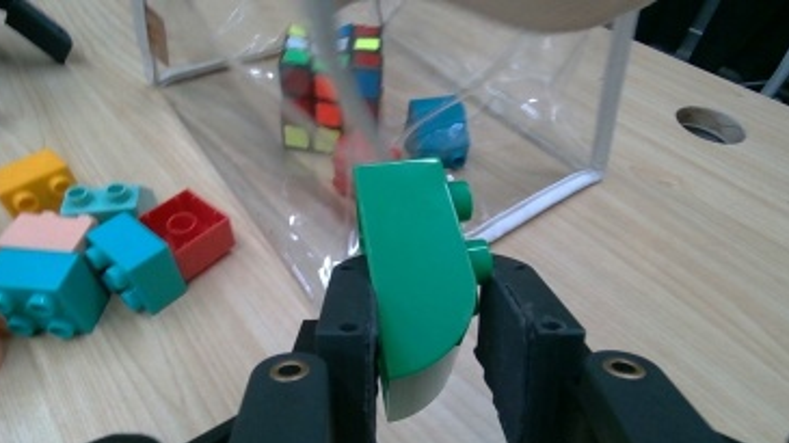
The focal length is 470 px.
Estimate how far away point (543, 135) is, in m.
0.323
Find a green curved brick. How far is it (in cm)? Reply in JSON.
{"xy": [416, 269], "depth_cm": 9.3}
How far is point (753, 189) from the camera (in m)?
0.300
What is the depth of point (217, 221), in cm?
22.2
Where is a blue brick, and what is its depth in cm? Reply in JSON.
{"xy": [435, 130], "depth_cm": 29.5}
